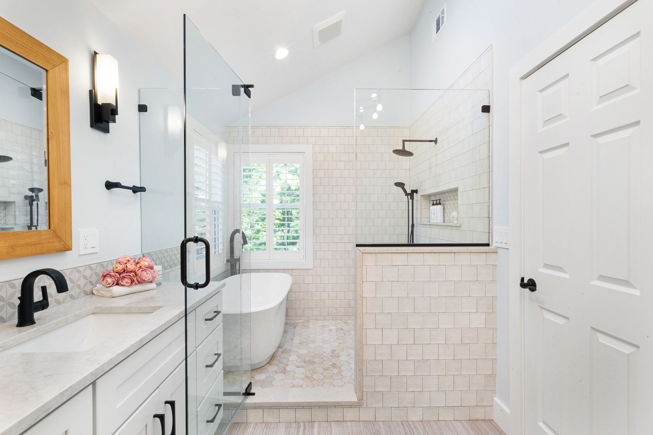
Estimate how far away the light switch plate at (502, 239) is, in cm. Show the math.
Opposite edges: (501, 227), (501, 247)
Real size ≈ 12.8 cm
Size in the image = 247 - 227 = 20 px
Focal length ≈ 310 px
Distance from the camera = focal length · real size / size in the image = 310 · 12.8 / 20 = 198.4 cm
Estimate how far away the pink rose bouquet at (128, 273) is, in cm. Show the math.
Opposite edges: (99, 277), (157, 274)
Real size ≈ 30.7 cm
Size in the image = √((157 - 99)² + (277 - 274)²) = 58 px
Distance from the camera = focal length · real size / size in the image = 310 · 30.7 / 58 = 164.1 cm
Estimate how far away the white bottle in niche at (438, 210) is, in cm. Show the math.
Opposite edges: (438, 199), (437, 222)
Real size ≈ 16.0 cm
Size in the image = √((438 - 437)² + (222 - 199)²) = 23 px
Distance from the camera = focal length · real size / size in the image = 310 · 16.0 / 23 = 215.7 cm
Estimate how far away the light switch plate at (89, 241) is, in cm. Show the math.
Opposite edges: (88, 228), (88, 253)
Real size ≈ 12.9 cm
Size in the image = 253 - 228 = 25 px
Distance from the camera = focal length · real size / size in the image = 310 · 12.9 / 25 = 160.0 cm
